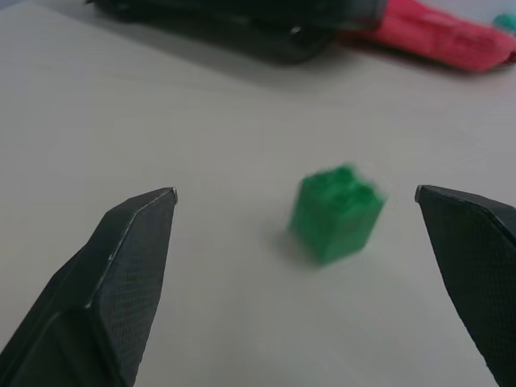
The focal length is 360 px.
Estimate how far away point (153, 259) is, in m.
0.08
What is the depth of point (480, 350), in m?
0.07
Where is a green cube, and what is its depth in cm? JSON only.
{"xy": [337, 213], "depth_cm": 14.4}
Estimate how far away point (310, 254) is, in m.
0.17
